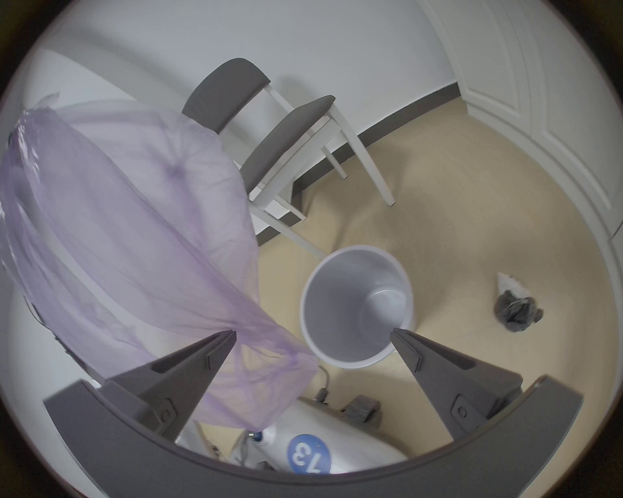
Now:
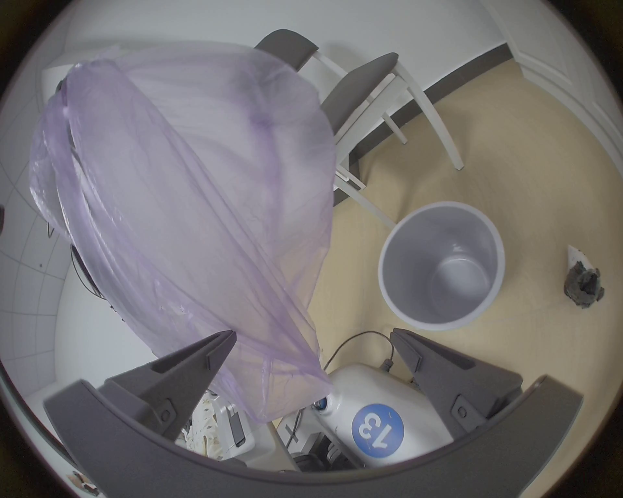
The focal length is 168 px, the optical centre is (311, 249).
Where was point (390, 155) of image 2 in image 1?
[330, 189]
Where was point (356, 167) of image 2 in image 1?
[298, 198]
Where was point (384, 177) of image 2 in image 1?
[322, 210]
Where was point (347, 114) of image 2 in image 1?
[277, 157]
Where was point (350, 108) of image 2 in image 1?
[281, 151]
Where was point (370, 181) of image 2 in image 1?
[310, 213]
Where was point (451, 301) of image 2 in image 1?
[381, 330]
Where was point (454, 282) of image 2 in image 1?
[383, 311]
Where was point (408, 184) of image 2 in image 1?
[343, 218]
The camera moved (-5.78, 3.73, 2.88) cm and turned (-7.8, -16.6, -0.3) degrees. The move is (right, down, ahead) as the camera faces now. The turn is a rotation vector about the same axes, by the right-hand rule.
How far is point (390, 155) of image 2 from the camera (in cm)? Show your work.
Match in image 1: (330, 189)
Lens distortion: too large to triangulate
Depth by eye ≈ 76.0 cm
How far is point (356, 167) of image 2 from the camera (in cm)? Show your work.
Match in image 1: (298, 198)
Lens distortion: too large to triangulate
Depth by eye ≈ 94.9 cm
